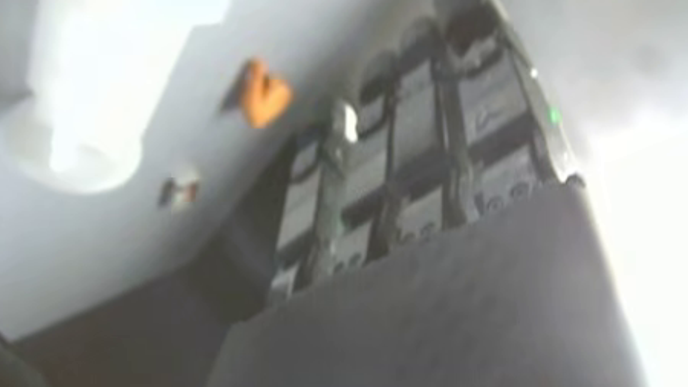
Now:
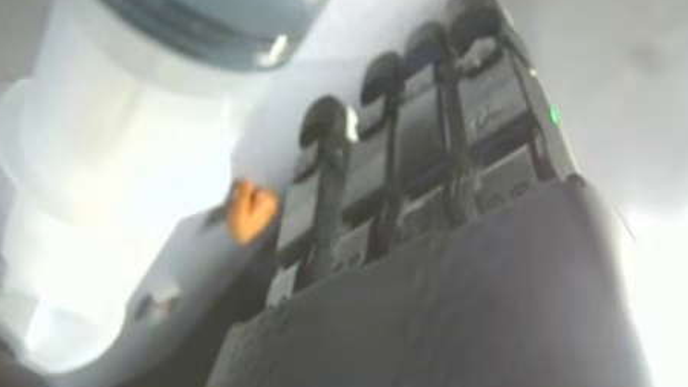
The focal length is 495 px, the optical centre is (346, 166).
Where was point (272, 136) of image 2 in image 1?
[282, 16]
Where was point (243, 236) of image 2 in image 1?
[259, 120]
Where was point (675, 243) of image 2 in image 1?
[680, 147]
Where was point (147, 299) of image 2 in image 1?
[169, 183]
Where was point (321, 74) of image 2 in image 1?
out of view
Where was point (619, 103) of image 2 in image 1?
out of view
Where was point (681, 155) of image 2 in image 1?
out of view
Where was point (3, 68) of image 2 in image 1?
out of view
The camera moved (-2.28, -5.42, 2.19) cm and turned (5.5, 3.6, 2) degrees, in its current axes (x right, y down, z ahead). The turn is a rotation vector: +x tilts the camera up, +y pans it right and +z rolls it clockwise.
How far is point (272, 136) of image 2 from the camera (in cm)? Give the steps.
Same point in image 1: (282, 16)
Lens distortion: small
Without the rotation = (282, 16) rotated by (-5.5, -3.6, -2) degrees = (248, 68)
Parallax in y = 68 - 136 = -68 px
Pixels from centre = 68 - 166 = -98 px
Depth = (focal length * move down - pixels from centre * move ahead) / parallax = (495 * (-5.42) - (-98) * 2.19) / (-68) = (-2682.9 - (-214.62)) / (-68) = -2468.28 / (-68) = 36.3 cm
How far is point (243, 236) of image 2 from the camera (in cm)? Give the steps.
Same point in image 1: (259, 120)
Lens distortion: small
Without the rotation = (259, 120) rotated by (-5.5, -3.6, -2) degrees = (226, 171)
Parallax in y = 171 - 236 = -65 px
Pixels from centre = 171 - 166 = 5 px
Depth = (focal length * move down - pixels from centre * move ahead) / parallax = (495 * (-5.42) - 5 * 2.19) / (-65) = (-2682.9 - 10.95) / (-65) = -2693.85 / (-65) = 41.4 cm
